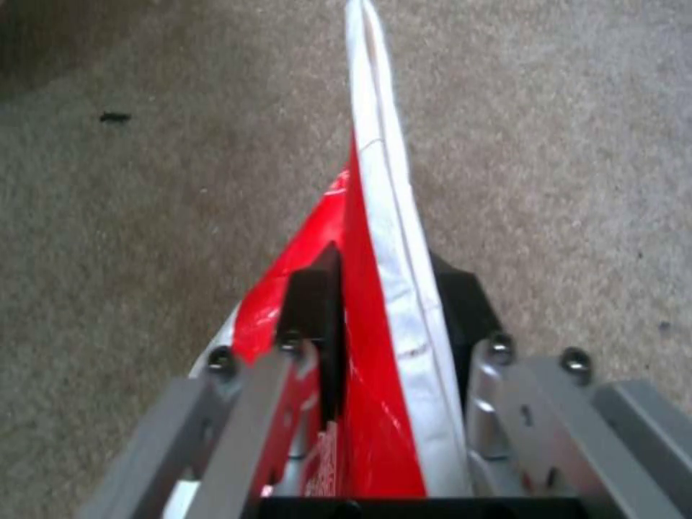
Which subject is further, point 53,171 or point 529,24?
point 529,24

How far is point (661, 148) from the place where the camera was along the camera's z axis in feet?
0.669

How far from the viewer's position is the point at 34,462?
0.126 m

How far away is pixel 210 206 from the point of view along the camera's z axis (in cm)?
17.6

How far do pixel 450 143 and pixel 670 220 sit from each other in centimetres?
11.6

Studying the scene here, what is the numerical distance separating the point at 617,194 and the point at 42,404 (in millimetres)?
275

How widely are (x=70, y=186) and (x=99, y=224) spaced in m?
0.027

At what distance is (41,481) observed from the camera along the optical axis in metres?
0.124

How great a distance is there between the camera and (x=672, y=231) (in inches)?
7.05

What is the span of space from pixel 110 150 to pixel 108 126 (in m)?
0.014

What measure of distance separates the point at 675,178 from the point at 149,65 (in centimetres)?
30.9

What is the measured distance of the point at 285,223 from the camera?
0.571 ft

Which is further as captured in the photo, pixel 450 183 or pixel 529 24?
pixel 529 24

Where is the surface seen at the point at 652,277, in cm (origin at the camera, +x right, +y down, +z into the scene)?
(14.6, 0.8, 16.8)

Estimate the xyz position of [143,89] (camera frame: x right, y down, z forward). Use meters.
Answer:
(-0.120, -0.073, 0.206)

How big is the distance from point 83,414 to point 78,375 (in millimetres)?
13

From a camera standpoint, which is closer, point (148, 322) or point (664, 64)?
point (148, 322)

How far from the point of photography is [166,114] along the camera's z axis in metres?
0.199

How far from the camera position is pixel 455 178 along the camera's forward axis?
18.8 cm

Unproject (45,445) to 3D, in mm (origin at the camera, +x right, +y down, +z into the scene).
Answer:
(-111, 52, 129)

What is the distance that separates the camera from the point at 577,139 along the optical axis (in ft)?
0.662
